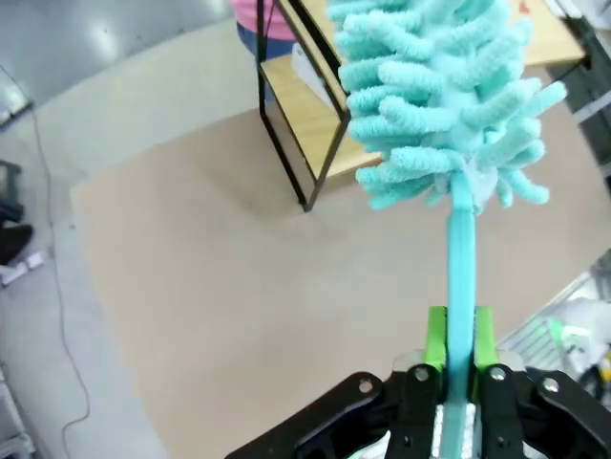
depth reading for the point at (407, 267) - 63.8 cm
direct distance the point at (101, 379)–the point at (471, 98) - 162.2 cm
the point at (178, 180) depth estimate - 54.8 cm
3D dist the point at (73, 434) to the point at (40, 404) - 21.8 cm
